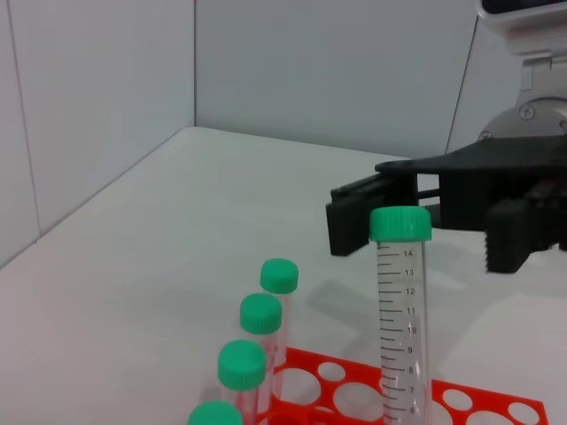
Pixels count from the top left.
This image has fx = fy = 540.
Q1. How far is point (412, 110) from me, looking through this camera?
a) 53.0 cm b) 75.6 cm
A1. b) 75.6 cm

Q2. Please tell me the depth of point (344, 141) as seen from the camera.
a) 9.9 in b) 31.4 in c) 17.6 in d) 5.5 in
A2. b) 31.4 in

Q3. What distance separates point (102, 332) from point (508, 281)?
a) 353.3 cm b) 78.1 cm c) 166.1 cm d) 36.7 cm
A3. d) 36.7 cm

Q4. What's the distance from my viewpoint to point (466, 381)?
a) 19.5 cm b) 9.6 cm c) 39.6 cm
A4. c) 39.6 cm

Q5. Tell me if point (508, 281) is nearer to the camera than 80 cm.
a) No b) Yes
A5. b) Yes

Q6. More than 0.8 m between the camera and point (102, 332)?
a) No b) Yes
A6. a) No

